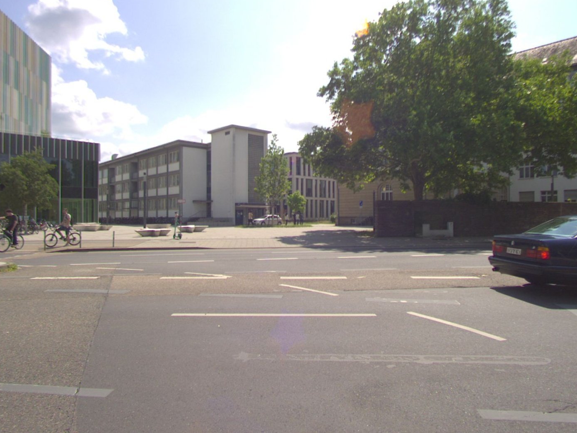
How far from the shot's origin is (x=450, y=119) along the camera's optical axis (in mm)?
23361

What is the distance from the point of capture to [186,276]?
9685 millimetres

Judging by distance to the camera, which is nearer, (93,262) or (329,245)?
(93,262)

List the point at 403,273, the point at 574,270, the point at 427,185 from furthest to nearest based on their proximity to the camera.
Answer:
1. the point at 427,185
2. the point at 403,273
3. the point at 574,270

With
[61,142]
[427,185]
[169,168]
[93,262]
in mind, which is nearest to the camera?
[93,262]

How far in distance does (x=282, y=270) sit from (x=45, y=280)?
5.51 meters

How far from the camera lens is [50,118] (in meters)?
68.8

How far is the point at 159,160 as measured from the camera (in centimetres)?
6185

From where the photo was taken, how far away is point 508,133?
2182 centimetres

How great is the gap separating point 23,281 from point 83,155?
4562cm

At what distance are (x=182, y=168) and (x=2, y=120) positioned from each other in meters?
24.5

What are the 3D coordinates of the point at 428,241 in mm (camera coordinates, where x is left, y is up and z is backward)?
(-8385, -1447, -25117)

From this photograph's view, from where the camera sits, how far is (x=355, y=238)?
2717cm

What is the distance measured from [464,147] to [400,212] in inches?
212

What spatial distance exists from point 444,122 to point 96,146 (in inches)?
1660

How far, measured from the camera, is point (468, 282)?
8.65 metres

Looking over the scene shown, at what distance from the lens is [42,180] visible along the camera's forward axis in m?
28.6

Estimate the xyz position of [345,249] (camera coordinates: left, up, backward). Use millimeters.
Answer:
(-2890, -1602, -21137)

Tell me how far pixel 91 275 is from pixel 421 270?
8160 millimetres

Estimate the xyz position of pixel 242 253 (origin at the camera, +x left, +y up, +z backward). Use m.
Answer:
(2.05, -1.58, -18.14)

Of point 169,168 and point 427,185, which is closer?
point 427,185

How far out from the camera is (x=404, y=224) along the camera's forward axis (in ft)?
88.6
